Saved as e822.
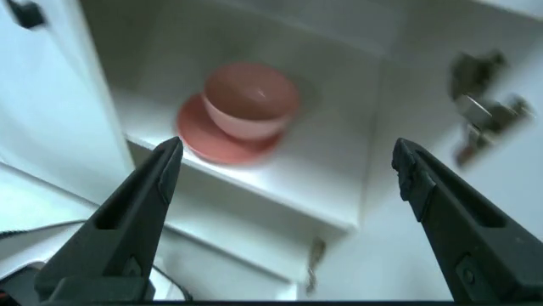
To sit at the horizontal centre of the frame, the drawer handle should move right.
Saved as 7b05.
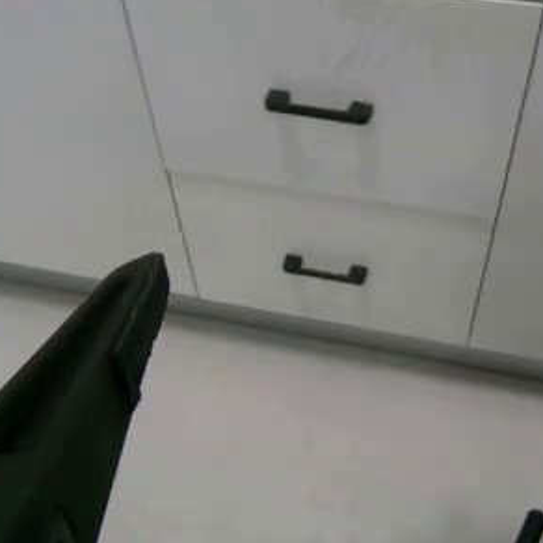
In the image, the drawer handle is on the right.
